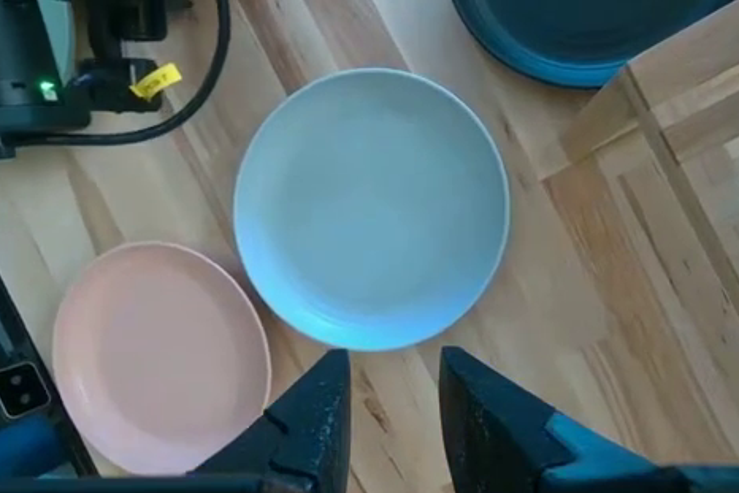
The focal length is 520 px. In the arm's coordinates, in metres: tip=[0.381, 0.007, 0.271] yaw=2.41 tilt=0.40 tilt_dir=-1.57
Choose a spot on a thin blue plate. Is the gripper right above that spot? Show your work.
Thin blue plate: at (565, 38)
Where the gripper would land: (463, 285)
Gap right in the picture ≈ 0.063 m
Gap up in the picture ≈ 0.166 m
Picture right, in the arm's axes = (cos(yaw), sin(yaw)) = (cos(2.41), sin(2.41)) = (-0.744, 0.668)
Picture up, in the arm's axes = (-sin(yaw), cos(yaw)) = (-0.668, -0.744)
Move = gap right · picture right + gap up · picture up = 0.063 · (-0.744, 0.668) + 0.166 · (-0.668, -0.744) = (-0.158, -0.081) m
Goal = tip + move = (0.381, 0.007) + (-0.158, -0.081) = (0.223, -0.074) m
Length of the move = √((-0.158)² + (-0.081)²) = 0.178 m
Lined up (within 0.02 m)? 0.178 ≥ 0.02, so no
